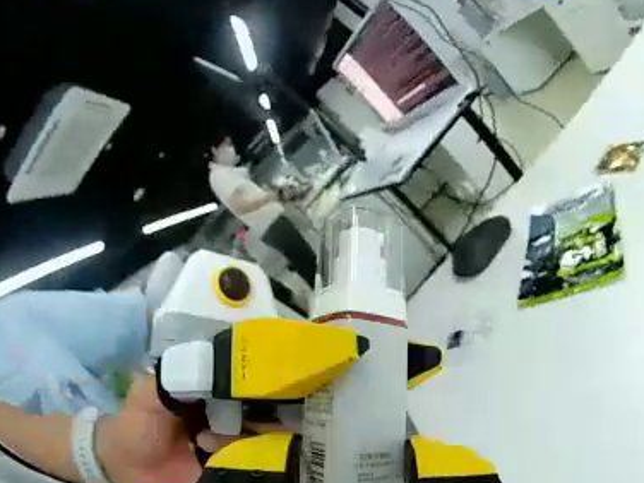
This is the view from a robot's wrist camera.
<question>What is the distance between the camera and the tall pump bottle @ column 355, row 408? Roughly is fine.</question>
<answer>Depth: 9 centimetres.</answer>
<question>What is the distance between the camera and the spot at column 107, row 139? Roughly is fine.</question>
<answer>Depth: 252 centimetres.</answer>
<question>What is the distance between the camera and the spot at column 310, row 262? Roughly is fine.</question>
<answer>Depth: 240 centimetres.</answer>
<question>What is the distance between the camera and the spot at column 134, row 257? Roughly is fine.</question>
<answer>Depth: 446 centimetres.</answer>
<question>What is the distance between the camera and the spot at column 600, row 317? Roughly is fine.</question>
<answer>Depth: 22 centimetres.</answer>
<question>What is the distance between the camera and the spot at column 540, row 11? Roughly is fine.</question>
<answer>Depth: 246 centimetres.</answer>
